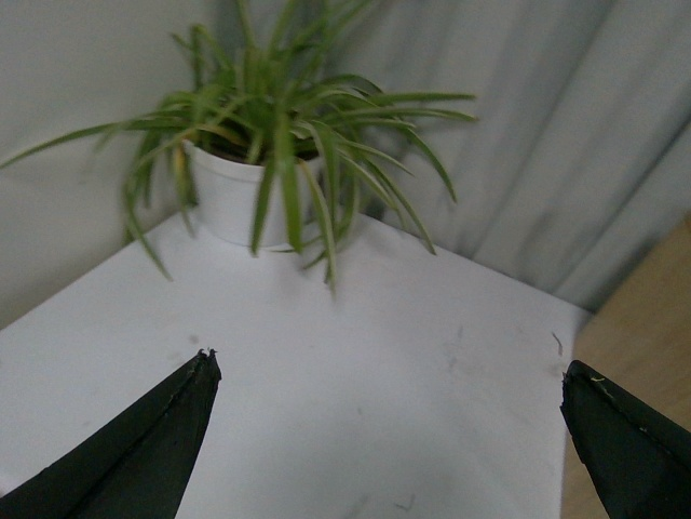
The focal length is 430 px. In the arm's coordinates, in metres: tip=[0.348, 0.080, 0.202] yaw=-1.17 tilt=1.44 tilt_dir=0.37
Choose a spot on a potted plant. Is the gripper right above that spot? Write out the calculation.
Potted plant: pixel (269, 161)
Where the gripper would land: below the picture
Error right in the picture ≈ -0.060 m
Error up in the picture ≈ 0.314 m
Picture right, in the arm's axes = (cos(yaw), sin(yaw)) = (cos(-1.17), sin(-1.17)) = (0.390, -0.921)
Picture up, in the arm's axes = (-sin(yaw), cos(yaw)) = (0.921, 0.390)
Move = error right × picture right + error up × picture up = -0.060 × (0.390, -0.921) + 0.314 × (0.921, 0.390) = (0.266, 0.178) m
Target = tip + move = (0.348, 0.080) + (0.266, 0.178) = (0.614, 0.258) m
Distance to move = √(0.266² + 0.178²) = 0.320 m
Lined up (within 0.02 m)? 0.320 ≥ 0.02, so no
